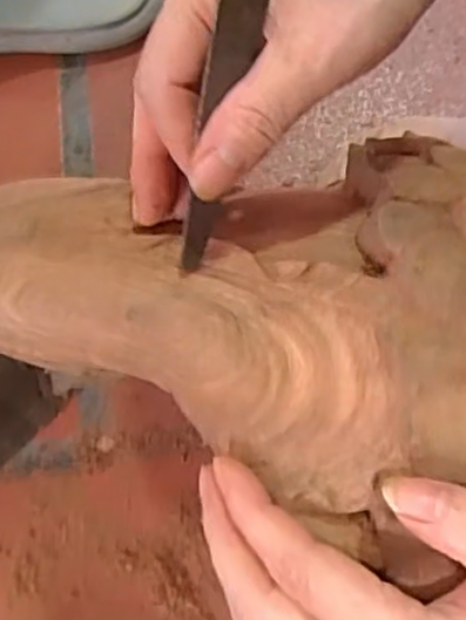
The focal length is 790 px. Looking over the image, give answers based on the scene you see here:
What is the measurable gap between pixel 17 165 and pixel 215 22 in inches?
12.44

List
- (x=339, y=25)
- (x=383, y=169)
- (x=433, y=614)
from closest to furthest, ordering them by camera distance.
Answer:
(x=339, y=25) → (x=433, y=614) → (x=383, y=169)

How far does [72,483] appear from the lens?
1.566ft

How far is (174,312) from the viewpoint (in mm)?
272

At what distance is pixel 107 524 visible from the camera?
0.474m

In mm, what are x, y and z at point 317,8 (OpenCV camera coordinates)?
(26, -92, 232)

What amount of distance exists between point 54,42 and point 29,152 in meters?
0.075

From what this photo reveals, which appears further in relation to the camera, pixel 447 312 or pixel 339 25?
pixel 447 312

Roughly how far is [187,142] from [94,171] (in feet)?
0.927

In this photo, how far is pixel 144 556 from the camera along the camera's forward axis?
1.540 feet

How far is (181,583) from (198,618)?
2.0 cm

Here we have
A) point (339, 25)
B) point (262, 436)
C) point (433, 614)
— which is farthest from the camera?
point (262, 436)

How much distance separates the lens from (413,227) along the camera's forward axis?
0.275m

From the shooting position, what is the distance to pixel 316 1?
23.1cm

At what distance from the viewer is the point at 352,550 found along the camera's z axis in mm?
279

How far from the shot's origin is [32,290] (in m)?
0.271

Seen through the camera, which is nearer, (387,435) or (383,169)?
(387,435)

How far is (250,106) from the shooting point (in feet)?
0.790

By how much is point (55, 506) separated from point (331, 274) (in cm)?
26.7

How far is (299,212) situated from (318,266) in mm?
37

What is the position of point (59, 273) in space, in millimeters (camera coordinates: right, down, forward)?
(-59, -13, 274)

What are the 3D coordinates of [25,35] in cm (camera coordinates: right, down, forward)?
(-13.5, -17.8, 49.5)
